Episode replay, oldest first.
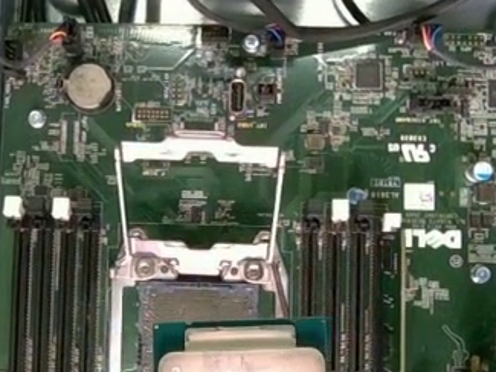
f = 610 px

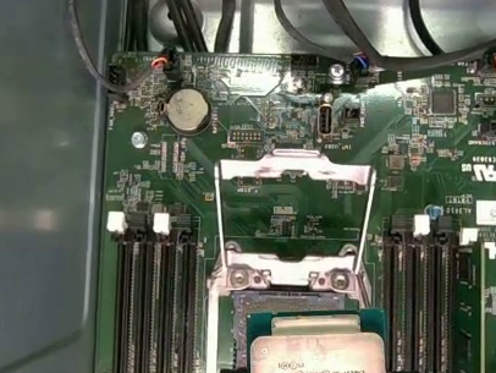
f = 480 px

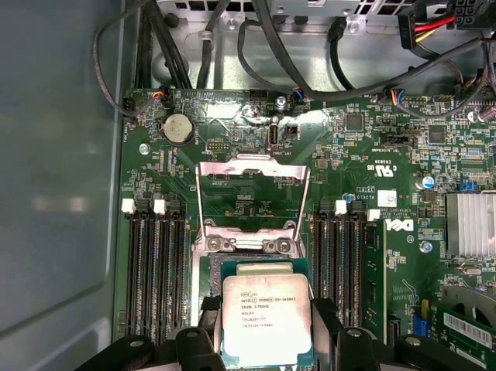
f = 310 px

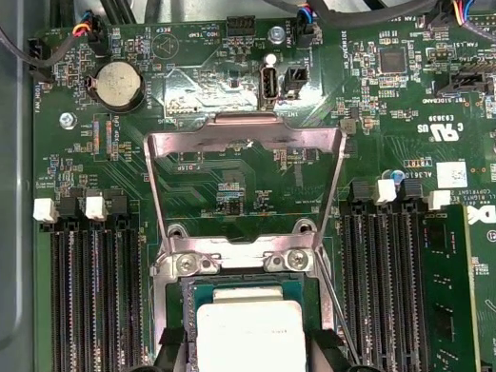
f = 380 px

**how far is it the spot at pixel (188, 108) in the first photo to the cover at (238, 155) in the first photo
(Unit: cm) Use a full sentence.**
Going straight from the spot at pixel (188, 108) in the first photo to the cover at (238, 155) in the first photo covers 3 centimeters.

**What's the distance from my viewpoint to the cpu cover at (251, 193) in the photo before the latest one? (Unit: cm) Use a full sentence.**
In camera coordinates, the cpu cover at (251, 193) in the photo before the latest one has a depth of 21 centimeters.

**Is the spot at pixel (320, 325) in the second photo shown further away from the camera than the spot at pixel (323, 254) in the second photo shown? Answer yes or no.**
no

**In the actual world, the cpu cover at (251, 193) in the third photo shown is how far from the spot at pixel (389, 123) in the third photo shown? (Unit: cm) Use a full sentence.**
Measured in 3D, the distance from the cpu cover at (251, 193) in the third photo shown to the spot at pixel (389, 123) in the third photo shown is 11 centimeters.

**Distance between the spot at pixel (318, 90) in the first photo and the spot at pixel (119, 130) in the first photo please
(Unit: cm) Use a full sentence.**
A straight line from the spot at pixel (318, 90) in the first photo to the spot at pixel (119, 130) in the first photo would be 9 centimeters long.

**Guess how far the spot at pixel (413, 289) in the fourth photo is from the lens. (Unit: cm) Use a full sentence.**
Relative to the camera, the spot at pixel (413, 289) in the fourth photo sits at a depth of 16 centimeters.

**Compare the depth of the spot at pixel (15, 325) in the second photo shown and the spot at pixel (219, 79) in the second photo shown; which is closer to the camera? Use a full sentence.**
Of the spot at pixel (15, 325) in the second photo shown and the spot at pixel (219, 79) in the second photo shown, the lower depth value goes to the spot at pixel (15, 325) in the second photo shown.

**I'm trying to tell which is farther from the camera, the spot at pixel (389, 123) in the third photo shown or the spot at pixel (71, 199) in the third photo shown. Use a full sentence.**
When the spot at pixel (389, 123) in the third photo shown and the spot at pixel (71, 199) in the third photo shown are compared by camera distance, the farther is the spot at pixel (389, 123) in the third photo shown.

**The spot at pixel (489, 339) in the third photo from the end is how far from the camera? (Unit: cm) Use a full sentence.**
The distance from the camera to the spot at pixel (489, 339) in the third photo from the end is 22 centimeters.

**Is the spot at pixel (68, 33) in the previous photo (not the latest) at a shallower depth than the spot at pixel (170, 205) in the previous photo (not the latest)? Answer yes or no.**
yes

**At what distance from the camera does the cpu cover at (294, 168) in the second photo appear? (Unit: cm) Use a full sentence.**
From where the picture was taken, the cpu cover at (294, 168) in the second photo is about 23 centimeters away.

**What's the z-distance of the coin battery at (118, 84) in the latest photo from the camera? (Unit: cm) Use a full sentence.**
The camera is separated from the coin battery at (118, 84) in the latest photo by 16 centimeters.

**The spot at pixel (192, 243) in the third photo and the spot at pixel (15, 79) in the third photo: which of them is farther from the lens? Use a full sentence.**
Measured from the camera, the farther of the spot at pixel (192, 243) in the third photo and the spot at pixel (15, 79) in the third photo is the spot at pixel (192, 243) in the third photo.

